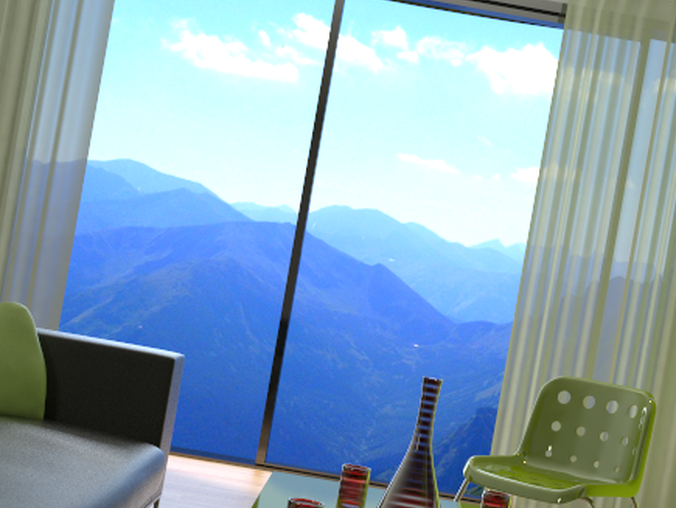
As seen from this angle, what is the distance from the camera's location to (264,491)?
3.69 m

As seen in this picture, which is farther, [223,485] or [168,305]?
[168,305]

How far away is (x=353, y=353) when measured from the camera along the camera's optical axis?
42.2 ft

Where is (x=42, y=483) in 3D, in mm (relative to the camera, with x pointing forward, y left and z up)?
(3172, 673, -526)

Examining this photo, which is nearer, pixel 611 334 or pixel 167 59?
pixel 611 334

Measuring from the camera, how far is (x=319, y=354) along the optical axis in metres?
12.9

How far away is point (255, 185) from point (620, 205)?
670cm

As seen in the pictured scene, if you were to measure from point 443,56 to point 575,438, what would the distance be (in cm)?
858

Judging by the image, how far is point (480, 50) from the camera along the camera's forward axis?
1291 cm

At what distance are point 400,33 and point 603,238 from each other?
6.77 meters

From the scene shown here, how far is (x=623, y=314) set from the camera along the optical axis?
649cm

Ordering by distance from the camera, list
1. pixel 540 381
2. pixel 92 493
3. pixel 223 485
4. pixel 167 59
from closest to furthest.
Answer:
pixel 92 493 → pixel 223 485 → pixel 540 381 → pixel 167 59

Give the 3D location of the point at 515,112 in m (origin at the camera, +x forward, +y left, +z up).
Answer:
(12.84, -1.65, 1.32)

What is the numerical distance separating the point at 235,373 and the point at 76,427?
8.65m

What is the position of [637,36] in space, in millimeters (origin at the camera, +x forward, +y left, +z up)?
(6547, -1431, 1037)

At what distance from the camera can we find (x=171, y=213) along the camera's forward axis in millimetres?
12772

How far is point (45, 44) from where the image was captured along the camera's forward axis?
21.9 feet

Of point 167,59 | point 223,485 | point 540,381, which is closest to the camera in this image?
point 223,485

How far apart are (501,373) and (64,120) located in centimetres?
695

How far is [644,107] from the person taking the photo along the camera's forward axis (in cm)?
655

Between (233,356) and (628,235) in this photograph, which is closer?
(628,235)

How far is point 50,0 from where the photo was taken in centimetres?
667

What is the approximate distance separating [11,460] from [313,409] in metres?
9.53
